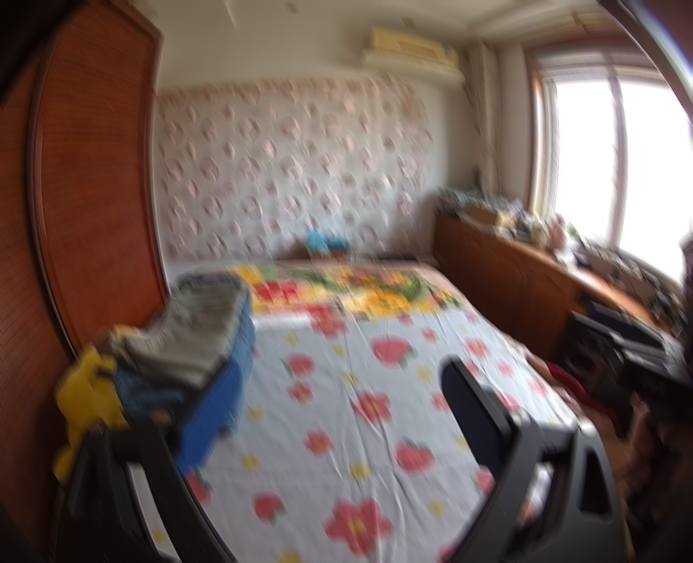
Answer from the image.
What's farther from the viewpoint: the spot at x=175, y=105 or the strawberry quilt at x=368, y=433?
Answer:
The spot at x=175, y=105.
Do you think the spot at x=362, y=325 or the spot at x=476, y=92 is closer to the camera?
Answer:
The spot at x=362, y=325.
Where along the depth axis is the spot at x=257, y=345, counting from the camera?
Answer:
44 centimeters.
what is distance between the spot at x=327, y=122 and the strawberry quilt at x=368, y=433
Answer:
201 centimeters.
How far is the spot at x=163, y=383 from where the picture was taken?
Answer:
24 centimeters.
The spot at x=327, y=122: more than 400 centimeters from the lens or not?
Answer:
No.
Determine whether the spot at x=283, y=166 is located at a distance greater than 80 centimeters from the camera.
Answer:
Yes.
